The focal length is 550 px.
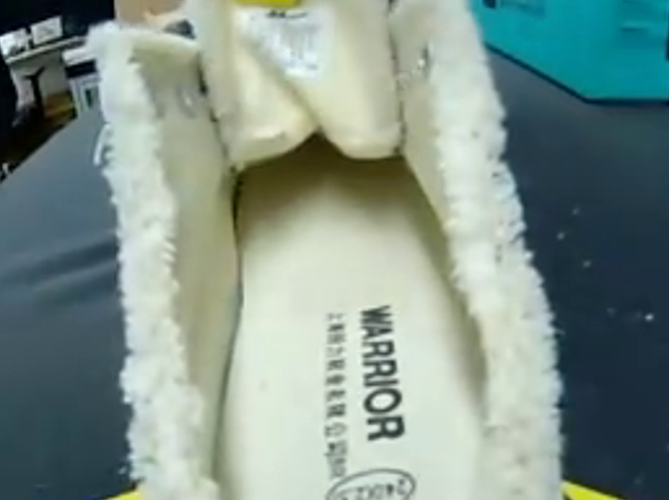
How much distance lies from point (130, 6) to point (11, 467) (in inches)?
68.78

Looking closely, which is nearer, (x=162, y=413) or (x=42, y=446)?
(x=162, y=413)

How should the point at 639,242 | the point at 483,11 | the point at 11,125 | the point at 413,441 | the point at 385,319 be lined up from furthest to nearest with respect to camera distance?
the point at 11,125 > the point at 483,11 > the point at 639,242 > the point at 385,319 > the point at 413,441

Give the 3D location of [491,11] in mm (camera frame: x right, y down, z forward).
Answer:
(178, -280, 572)

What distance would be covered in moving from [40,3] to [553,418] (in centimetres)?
333.2

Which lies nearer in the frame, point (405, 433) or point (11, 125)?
point (405, 433)

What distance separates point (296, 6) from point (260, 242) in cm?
6.5

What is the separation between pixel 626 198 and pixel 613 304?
9.5cm

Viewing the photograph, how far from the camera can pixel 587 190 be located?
253 millimetres

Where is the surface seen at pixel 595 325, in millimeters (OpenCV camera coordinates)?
(86, 24, 164)

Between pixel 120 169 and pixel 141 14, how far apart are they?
1.747 meters

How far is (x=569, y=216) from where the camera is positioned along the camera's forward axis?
0.754 ft

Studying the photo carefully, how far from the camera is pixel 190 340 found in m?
0.099

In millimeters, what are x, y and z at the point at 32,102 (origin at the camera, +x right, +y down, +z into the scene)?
(-1450, -725, 2258)

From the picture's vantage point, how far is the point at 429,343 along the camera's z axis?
0.116 m

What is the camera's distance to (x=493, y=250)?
0.090 meters

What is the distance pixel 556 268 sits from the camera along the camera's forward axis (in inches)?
7.72

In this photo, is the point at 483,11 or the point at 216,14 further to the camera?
the point at 483,11

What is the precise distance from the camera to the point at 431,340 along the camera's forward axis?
117 mm

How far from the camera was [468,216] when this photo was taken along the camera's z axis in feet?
0.305

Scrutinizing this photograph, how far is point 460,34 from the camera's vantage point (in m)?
0.110

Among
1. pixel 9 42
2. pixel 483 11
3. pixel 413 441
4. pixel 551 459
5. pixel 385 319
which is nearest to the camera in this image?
pixel 551 459

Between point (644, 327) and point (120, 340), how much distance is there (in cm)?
18.3
